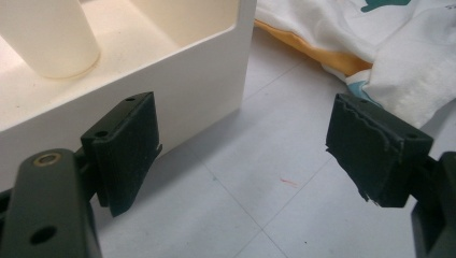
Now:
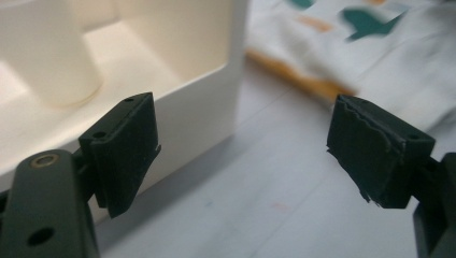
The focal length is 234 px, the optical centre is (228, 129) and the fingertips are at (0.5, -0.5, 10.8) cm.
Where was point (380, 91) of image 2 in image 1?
[397, 61]
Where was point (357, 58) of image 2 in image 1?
[374, 28]
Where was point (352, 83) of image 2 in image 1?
[368, 53]
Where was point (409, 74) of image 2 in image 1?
[428, 45]
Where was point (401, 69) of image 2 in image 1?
[420, 39]
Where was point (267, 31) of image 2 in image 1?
[276, 0]
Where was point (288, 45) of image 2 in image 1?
[299, 14]
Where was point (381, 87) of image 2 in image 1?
[398, 58]
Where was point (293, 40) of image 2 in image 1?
[304, 8]
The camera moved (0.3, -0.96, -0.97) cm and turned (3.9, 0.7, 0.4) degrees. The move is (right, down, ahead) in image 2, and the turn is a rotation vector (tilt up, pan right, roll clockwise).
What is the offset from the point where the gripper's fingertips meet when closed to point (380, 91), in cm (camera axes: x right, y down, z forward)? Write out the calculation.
Same point in image 1: (397, 61)
Lens distortion: small
Without the rotation = (397, 61) rotated by (-3.9, -0.7, -0.4) degrees = (389, 77)
Shift in y = 77 - 91 = -14 px
Pixels from centre = 77 - 129 = -52 px
Depth = (focal length × move down - pixels from centre × move ahead) / shift = (234 × (-0.96) - (-52) × (-0.97)) / (-14) = (-224.64 - 50.44) / (-14) = -275.08 / (-14) = 19.6 cm
Right of the camera ≈ 12.9 cm
Down from the camera ≈ -3.2 cm
Offset = (right, down, depth) - fingertips = (12.9, -3.2, 19.6) - (0.5, -0.5, 10.8) = (12.4, -2.7, 8.8) cm
Would the fingertips close on that exact spot? no
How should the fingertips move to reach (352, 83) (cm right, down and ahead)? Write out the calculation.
Same point in image 1: (368, 53)
Lens distortion: small
Without the rotation = (368, 53) rotated by (-3.9, -0.7, -0.4) degrees = (361, 70)
Shift in y = 70 - 83 = -13 px
Pixels from centre = 70 - 129 = -59 px
Depth = (focal length × move down - pixels from centre × move ahead) / shift = (234 × (-0.96) - (-59) × (-0.97)) / (-13) = (-224.64 - 57.23) / (-13) = -281.87 / (-13) = 21.7 cm
Right of the camera = (x - centre x) × depth / focal length = (352 - 228) × 21.7 / 234 = 11.5 cm
Down from the camera = (y - centre y) × depth / focal length = (83 - 129) × 21.7 / 234 = -4.3 cm
Offset = (right, down, depth) - fingertips = (11.5, -4.3, 21.7) - (0.5, -0.5, 10.8) = (11.0, -3.8, 10.9) cm
Would the fingertips close on that exact spot? no
